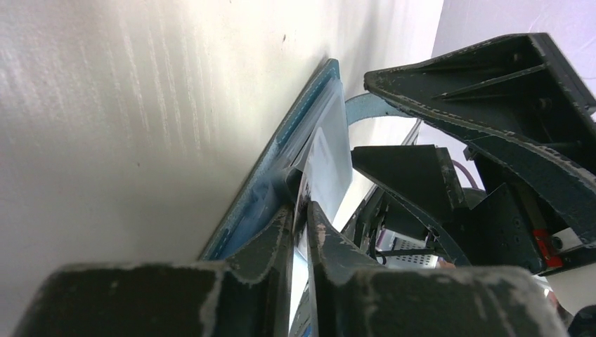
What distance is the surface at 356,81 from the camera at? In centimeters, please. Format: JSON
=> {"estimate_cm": 21.6}
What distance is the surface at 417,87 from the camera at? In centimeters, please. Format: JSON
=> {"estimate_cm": 15.0}
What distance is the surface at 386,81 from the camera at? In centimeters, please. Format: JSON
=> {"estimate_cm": 15.3}
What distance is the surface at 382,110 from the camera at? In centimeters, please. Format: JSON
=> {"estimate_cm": 18.3}
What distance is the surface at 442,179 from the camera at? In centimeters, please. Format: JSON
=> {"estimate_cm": 21.4}
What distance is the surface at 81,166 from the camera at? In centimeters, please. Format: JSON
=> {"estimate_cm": 6.6}
